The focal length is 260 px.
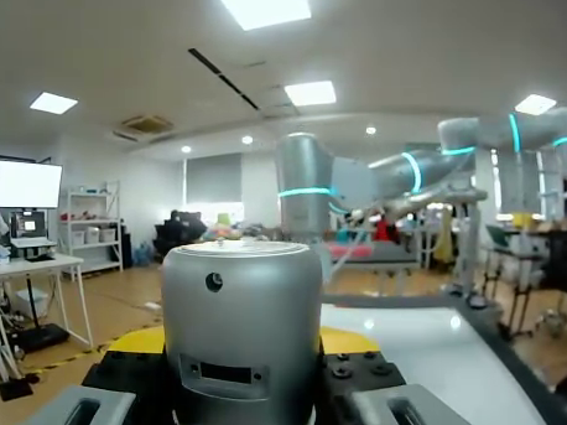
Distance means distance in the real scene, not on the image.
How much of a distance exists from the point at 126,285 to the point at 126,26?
3.40m

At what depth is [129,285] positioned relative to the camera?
3291 millimetres

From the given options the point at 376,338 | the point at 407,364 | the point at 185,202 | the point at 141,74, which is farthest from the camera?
the point at 185,202

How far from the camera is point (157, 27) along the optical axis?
1644 millimetres

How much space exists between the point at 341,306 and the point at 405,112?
384.4 centimetres

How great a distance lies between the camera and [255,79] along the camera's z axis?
9.329 feet

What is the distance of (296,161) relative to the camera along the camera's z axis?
474mm

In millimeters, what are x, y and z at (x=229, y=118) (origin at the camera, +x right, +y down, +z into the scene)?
(-849, -1545, 4034)

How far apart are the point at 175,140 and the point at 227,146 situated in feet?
3.57

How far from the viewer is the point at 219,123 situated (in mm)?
4221

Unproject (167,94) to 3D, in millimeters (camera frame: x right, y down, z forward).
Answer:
(-1461, -1553, 2930)

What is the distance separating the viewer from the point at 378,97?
327.9cm

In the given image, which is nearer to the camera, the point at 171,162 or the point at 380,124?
the point at 380,124

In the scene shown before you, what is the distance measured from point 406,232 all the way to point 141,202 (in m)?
5.46

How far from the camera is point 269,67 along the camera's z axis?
2578mm

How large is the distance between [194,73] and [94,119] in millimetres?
2043

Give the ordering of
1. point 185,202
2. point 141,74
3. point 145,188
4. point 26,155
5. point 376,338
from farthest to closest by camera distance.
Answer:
1. point 185,202
2. point 145,188
3. point 26,155
4. point 141,74
5. point 376,338

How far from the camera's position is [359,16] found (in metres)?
1.70

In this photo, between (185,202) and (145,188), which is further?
(185,202)

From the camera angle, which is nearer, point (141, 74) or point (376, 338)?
point (376, 338)

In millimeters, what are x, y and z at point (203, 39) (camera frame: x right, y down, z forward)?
(-676, -1606, 1948)

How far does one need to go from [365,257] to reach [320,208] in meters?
1.38

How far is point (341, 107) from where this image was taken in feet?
12.13
